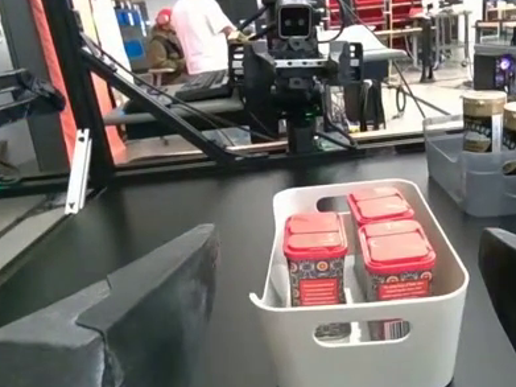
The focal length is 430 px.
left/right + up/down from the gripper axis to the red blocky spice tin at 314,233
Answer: Left by 9 millimetres / down by 111 millimetres.
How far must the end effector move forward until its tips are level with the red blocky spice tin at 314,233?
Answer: 207 millimetres.
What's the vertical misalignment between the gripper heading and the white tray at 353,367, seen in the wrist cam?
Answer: Down by 158 millimetres.
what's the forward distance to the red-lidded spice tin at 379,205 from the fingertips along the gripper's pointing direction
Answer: 217 millimetres.
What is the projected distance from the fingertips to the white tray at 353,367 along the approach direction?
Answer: 115 millimetres.
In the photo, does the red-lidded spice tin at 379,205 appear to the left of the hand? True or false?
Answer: False.
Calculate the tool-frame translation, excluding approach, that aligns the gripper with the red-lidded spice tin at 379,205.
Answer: Right by 43 millimetres / down by 92 millimetres.
